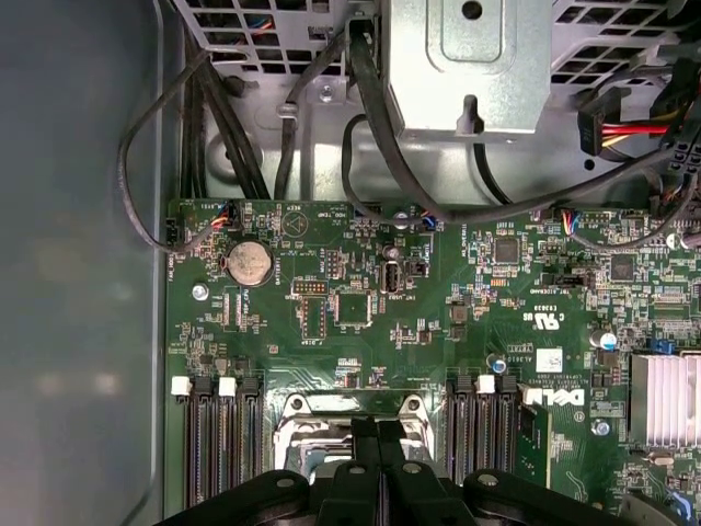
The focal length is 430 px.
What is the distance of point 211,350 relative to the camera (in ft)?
0.668

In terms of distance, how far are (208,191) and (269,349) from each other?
0.086 meters

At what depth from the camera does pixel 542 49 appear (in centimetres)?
12.6

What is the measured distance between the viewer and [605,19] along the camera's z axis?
159mm

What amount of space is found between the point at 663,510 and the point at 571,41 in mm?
193

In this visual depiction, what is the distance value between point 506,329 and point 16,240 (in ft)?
0.631

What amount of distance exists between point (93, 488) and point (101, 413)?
25 mm

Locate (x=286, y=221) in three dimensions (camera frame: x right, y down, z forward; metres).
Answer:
(-0.030, -0.022, 0.205)

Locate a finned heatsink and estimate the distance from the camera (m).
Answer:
(664, 400), 0.199 m

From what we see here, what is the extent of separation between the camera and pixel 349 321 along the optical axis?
206 mm

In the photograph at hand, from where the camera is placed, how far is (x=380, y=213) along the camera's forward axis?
0.204m

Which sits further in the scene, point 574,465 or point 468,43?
point 574,465

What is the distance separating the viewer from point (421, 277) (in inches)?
8.15

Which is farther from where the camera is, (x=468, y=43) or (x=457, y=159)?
(x=457, y=159)

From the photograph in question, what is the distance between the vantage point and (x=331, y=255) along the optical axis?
0.675ft

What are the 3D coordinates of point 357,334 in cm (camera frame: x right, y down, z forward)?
(0.3, 3.1, 20.6)

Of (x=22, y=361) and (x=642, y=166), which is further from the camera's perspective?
(x=642, y=166)

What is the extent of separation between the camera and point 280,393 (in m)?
0.205
